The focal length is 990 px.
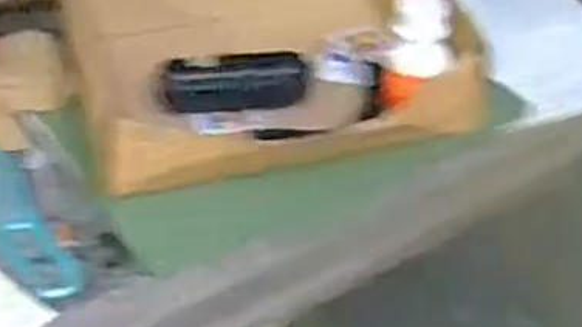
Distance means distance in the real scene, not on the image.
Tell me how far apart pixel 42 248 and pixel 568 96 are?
0.39m

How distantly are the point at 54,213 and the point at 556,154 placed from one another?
359 mm

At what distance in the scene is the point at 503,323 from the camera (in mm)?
1079

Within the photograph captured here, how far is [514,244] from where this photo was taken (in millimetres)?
1071

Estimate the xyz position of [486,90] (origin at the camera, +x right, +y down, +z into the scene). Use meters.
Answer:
(0.135, -0.050, 0.687)

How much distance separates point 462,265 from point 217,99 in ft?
1.45

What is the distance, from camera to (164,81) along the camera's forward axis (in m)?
0.73

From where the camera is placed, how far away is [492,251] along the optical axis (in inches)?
42.11

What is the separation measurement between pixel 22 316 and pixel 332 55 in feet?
1.06

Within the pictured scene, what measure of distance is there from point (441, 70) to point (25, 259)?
11.84 inches

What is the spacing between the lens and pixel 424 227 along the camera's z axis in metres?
0.70

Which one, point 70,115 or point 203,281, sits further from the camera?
point 70,115

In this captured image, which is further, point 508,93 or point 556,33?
point 556,33

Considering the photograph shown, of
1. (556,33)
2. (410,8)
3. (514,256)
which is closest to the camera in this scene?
(410,8)

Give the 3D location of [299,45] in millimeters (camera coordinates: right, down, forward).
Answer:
(7, -94, 792)

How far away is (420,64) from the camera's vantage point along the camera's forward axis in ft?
2.21

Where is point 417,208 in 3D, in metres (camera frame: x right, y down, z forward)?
(0.087, 0.031, 0.693)

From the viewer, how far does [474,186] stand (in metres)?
0.71

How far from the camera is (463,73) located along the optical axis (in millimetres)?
677

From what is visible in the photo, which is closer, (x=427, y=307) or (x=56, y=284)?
(x=56, y=284)

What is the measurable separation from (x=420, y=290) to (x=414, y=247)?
1.222 feet

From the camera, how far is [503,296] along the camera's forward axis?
3.528 ft

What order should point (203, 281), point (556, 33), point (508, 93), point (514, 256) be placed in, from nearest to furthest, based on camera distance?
point (203, 281), point (508, 93), point (556, 33), point (514, 256)
